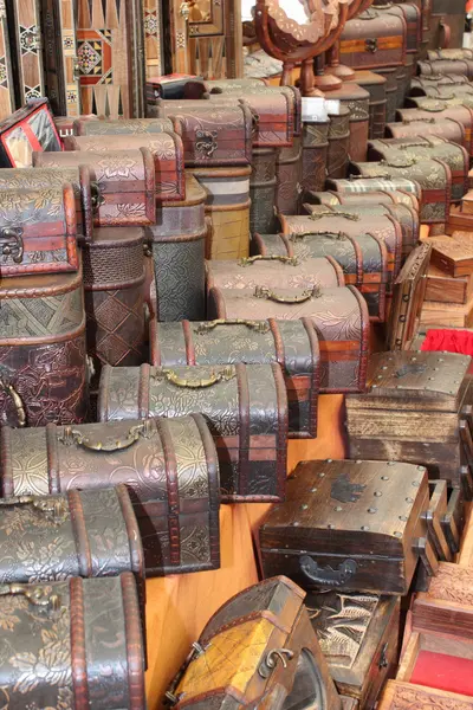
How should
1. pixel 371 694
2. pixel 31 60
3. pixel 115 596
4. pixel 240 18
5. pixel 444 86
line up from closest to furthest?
pixel 115 596, pixel 371 694, pixel 31 60, pixel 240 18, pixel 444 86

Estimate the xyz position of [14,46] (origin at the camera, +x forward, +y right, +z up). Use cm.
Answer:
(523, -110, 153)

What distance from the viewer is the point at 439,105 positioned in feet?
28.0

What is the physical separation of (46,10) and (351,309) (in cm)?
265

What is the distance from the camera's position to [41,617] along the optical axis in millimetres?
2230

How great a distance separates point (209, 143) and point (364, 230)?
0.89m

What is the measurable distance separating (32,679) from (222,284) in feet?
8.40

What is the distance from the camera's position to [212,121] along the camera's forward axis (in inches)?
195

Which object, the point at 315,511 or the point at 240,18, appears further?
the point at 240,18

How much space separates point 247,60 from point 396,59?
1.35m

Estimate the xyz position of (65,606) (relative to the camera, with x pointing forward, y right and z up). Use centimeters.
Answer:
(227, -37, -54)

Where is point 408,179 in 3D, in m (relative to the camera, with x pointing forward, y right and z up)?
(6.52, 1.06, 1.09)

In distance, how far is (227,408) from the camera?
331 cm

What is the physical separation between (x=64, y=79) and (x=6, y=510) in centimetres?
348

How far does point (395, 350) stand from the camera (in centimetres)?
496

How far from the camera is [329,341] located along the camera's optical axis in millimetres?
4047

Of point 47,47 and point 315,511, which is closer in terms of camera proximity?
point 315,511

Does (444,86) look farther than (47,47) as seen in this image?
Yes

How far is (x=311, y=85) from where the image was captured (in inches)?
277

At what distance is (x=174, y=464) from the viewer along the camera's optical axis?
2.92 meters

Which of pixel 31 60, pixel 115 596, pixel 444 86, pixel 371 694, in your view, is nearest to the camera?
pixel 115 596

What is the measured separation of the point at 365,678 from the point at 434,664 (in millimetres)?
586

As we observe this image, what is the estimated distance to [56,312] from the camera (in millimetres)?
3330
